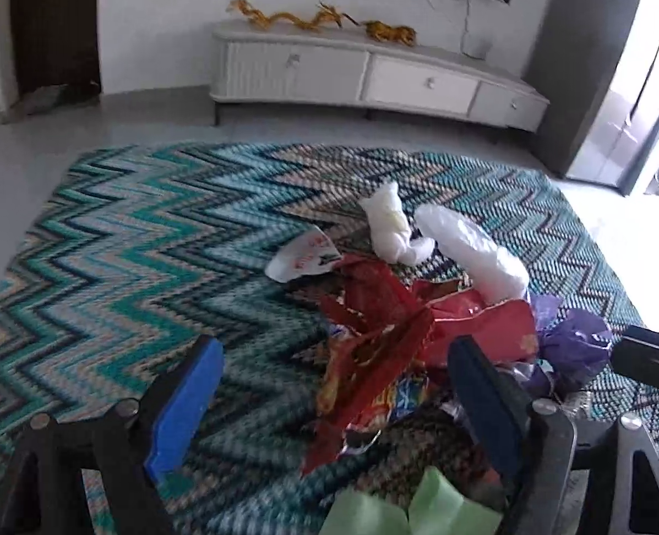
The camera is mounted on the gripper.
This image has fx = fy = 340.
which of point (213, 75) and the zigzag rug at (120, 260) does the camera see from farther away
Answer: That's point (213, 75).
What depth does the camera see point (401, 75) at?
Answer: It's about 51.6 inches away.
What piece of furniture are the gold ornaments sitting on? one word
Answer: Cabinet
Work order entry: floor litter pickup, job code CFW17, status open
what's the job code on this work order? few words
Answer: Job code CFW17
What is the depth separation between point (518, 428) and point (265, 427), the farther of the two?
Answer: About 3.6 inches further away.
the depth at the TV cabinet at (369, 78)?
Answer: Its depth is about 51.0 inches.
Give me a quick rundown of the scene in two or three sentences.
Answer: A pile of crumpled wrappers and plastic bags in red, white, purple and green lies on a teal zigzag-patterned rug, with dark gripper jaws in the foreground. Behind it, a low white cabinet stands against the wall with gold dragon-like ornaments on top. A tall grey unit is at the right.
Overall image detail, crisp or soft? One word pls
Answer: Soft
